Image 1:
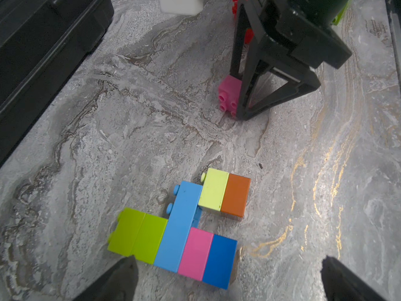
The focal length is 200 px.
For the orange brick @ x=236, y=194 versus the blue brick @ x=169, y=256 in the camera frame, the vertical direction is up.
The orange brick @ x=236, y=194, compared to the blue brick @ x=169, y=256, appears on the right side in the image.
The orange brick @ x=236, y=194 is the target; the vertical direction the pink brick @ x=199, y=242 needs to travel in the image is up.
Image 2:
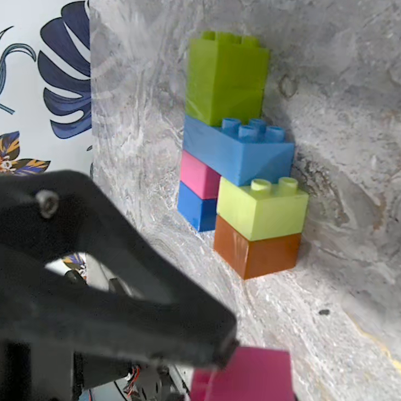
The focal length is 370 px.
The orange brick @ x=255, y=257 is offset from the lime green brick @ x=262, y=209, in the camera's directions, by 0.3 centimetres left, 2.1 centimetres down and 0.8 centimetres forward.
